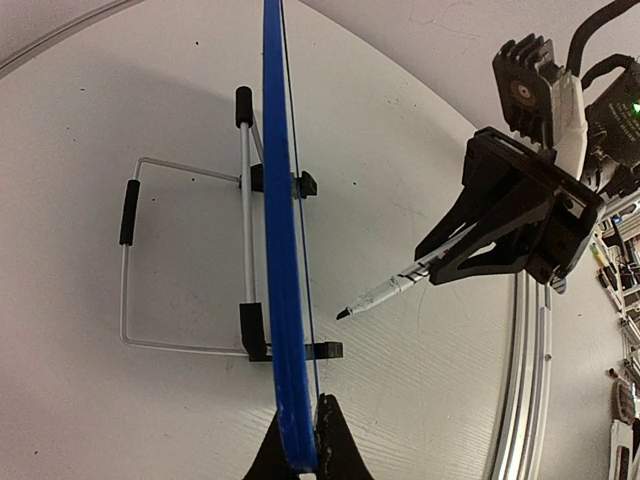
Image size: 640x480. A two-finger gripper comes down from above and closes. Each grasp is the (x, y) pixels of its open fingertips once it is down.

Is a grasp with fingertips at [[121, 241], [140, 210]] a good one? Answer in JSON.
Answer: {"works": false, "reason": "too_narrow"}

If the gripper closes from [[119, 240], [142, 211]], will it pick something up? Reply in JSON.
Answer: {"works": false, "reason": "too_narrow"}

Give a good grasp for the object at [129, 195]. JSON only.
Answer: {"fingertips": [[112, 223], [149, 227]]}

